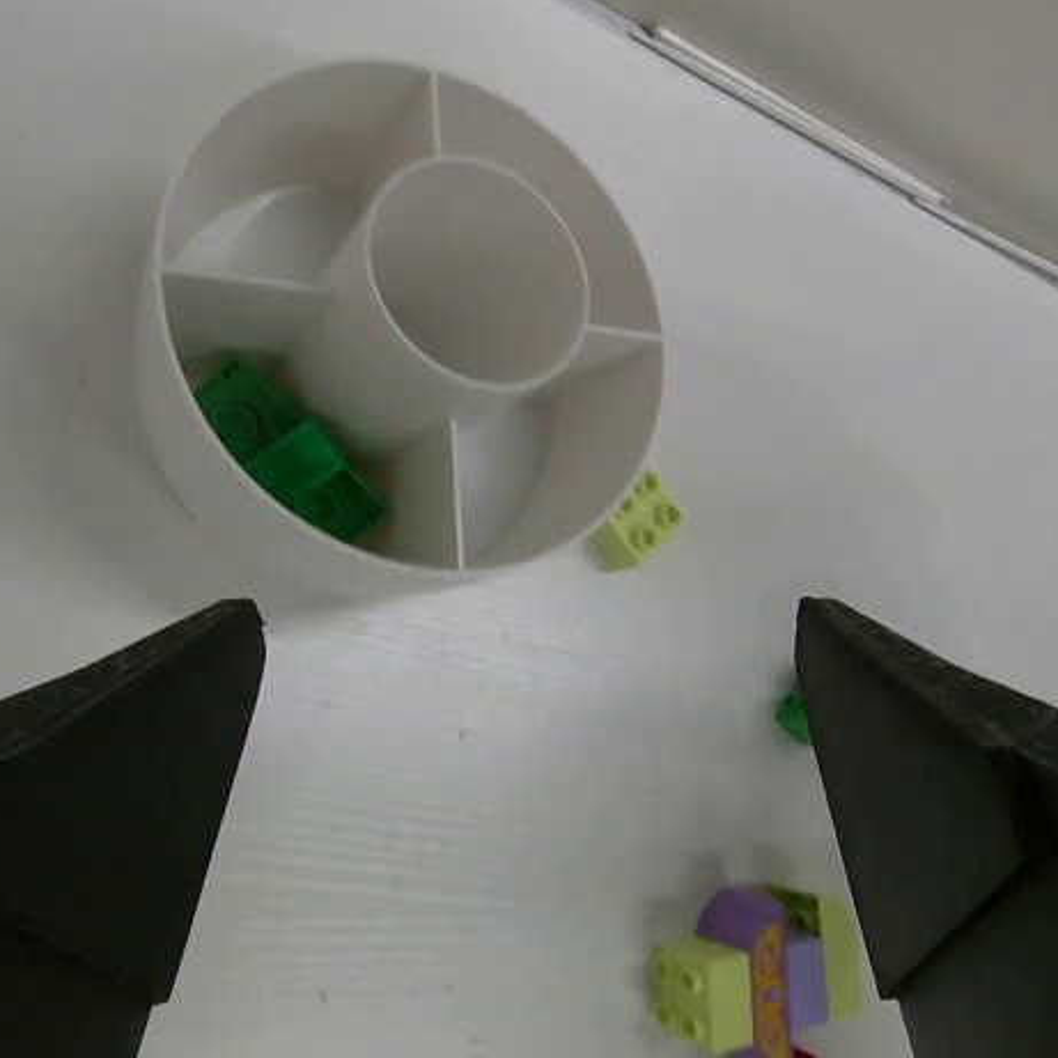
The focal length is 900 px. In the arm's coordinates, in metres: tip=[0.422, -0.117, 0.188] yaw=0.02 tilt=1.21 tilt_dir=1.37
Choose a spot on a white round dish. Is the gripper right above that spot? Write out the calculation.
White round dish: pixel (359, 333)
Where the gripper would land: (271, 687)
Offset right in the image ≈ -0.009 m (as if seen from straight overhead; perspective puts the point's pixel right of the landing spot)
Offset up in the image ≈ 0.079 m
Image right, in the arm's axes = (cos(yaw), sin(yaw)) = (cos(0.02), sin(0.02)) = (1.000, 0.020)
Image up, in the arm's axes = (-sin(yaw), cos(yaw)) = (-0.020, 1.000)
Move = offset right * image right + offset up * image up = -0.009 * (1.000, 0.020) + 0.079 * (-0.020, 1.000) = (-0.011, 0.079) m
Goal = tip + move = (0.422, -0.117) + (-0.011, 0.079) = (0.411, -0.038) m
Length of the move = sqrt((-0.011)^2 + 0.079^2) = 0.080 m
Lined up (within 0.02 m)? 0.080 >= 0.02, so no
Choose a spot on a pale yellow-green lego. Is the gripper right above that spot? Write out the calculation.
Pale yellow-green lego: pixel (639, 517)
Where the gripper would land: (271, 687)
Offset right in the image ≈ 0.134 m
Offset up in the image ≈ 0.071 m
Image right, in the arm's axes = (cos(yaw), sin(yaw)) = (cos(0.02), sin(0.02)) = (1.000, 0.020)
Image up, in the arm's axes = (-sin(yaw), cos(yaw)) = (-0.020, 1.000)
Move = offset right * image right + offset up * image up = 0.134 * (1.000, 0.020) + 0.071 * (-0.020, 1.000) = (0.133, 0.074) m
Goal = tip + move = (0.422, -0.117) + (0.133, 0.074) = (0.555, -0.043) m
Length of the move = sqrt(0.133^2 + 0.074^2) = 0.152 m
Lined up (within 0.02 m)? 0.152 >= 0.02, so no
